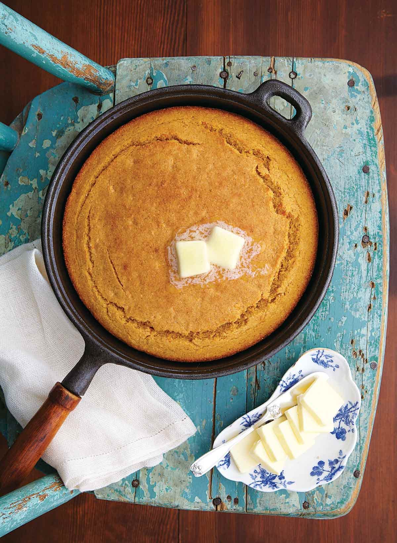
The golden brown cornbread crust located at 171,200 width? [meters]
0.229 meters
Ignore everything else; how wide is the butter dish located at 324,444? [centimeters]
10.4 centimeters
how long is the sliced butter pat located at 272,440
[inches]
1.6 inches
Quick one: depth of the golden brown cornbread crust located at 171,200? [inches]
23.6 inches
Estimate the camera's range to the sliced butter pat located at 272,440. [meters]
0.688 meters
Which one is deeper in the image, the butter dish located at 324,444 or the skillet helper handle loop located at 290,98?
The butter dish
